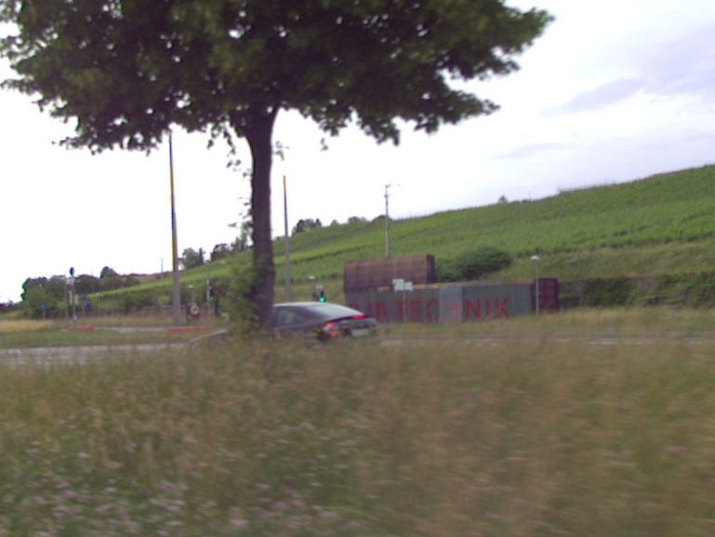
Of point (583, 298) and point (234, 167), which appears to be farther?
point (583, 298)

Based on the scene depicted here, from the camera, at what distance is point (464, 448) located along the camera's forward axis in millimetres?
5399

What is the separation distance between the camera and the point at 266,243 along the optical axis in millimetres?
10105

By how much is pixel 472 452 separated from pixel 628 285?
196ft

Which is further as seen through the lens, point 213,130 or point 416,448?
point 213,130

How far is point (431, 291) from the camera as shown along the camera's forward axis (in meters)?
69.8

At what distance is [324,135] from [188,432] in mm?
5243

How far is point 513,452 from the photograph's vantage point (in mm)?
5373

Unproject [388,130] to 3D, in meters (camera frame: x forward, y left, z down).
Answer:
(10.01, -0.31, -1.41)

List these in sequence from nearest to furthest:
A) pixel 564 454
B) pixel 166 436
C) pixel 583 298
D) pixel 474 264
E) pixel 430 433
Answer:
pixel 564 454
pixel 430 433
pixel 166 436
pixel 583 298
pixel 474 264

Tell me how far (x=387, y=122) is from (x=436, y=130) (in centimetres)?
58

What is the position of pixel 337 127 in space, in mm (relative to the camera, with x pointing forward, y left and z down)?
(11336, 255, -1646)

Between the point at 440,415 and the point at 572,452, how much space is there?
1242mm

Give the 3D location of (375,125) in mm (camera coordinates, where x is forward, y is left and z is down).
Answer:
(11207, -188, -1643)

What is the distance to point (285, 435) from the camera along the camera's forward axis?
5956 mm

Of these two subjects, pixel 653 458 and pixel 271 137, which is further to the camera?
pixel 271 137

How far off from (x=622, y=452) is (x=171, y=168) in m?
52.7

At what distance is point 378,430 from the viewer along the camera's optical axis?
6.21m

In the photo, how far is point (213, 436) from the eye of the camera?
5550mm

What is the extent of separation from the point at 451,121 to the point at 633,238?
238 ft

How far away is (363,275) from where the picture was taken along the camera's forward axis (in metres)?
75.0

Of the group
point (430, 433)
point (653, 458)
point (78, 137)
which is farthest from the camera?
point (78, 137)

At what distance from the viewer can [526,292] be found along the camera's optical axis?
6384 centimetres
